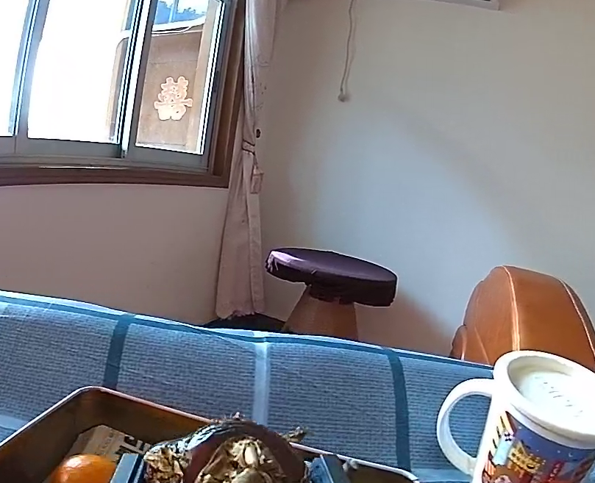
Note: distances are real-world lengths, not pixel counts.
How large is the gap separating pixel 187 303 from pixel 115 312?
193.5 cm

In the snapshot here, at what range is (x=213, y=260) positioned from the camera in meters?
2.361

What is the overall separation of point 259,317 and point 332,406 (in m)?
2.260

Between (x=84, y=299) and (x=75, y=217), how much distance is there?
0.322m

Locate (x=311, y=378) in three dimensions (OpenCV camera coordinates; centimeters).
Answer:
(1.1, 9.6, 30.8)

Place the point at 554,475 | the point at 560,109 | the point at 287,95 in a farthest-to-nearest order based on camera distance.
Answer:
the point at 287,95 → the point at 560,109 → the point at 554,475

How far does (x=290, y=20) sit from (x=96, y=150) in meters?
1.510

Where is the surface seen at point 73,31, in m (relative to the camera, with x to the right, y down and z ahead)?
(-0.763, -0.828, 1.405)

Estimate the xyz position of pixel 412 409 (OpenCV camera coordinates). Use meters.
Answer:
(0.087, 0.118, 0.308)

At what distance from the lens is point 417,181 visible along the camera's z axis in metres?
2.350

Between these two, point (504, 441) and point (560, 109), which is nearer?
point (504, 441)

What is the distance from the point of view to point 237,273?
2.383 m

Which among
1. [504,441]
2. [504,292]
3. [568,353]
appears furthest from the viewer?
[504,292]

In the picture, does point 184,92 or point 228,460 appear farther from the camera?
point 184,92

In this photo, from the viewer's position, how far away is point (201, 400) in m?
0.283

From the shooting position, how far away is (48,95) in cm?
136.7

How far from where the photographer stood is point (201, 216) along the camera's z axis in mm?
2200

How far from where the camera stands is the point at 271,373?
0.305m

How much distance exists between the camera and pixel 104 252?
1.618m

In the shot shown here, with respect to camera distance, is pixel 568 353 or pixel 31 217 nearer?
pixel 568 353

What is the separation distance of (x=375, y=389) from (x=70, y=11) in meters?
1.671

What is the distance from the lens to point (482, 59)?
7.097 feet

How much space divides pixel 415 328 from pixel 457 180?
834mm
